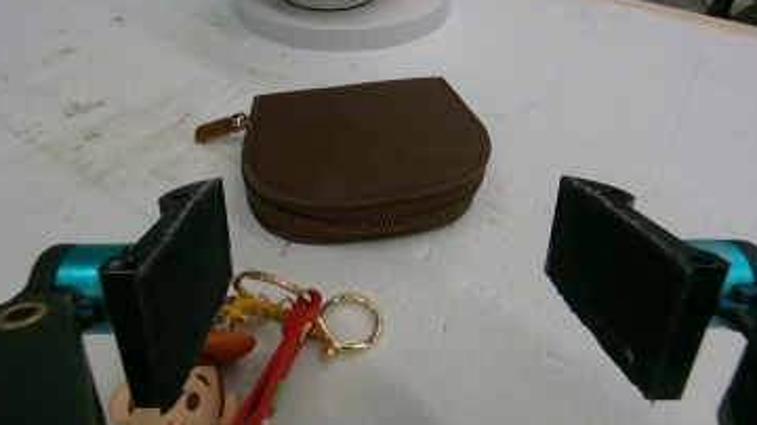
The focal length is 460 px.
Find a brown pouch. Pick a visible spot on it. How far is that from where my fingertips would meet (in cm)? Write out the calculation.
Where the fingertips would meet: at (388, 257), depth ≈ 11.2 cm
Brown pouch: at (366, 152), depth ≈ 19.1 cm
Ahead = object depth − fingertip depth = 19.1 − 11.2 = 7.9 cm
Right of the fingertips ≈ -0.3 cm
Down from the fingertips ≈ -3.9 cm
Straight-line distance = √(ahead² + right² + down²) = √(7.9² + (-0.3)² + (-3.9)²) = 8.8 cm
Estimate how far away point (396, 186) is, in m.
0.18
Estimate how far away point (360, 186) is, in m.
0.18
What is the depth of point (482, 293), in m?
0.18
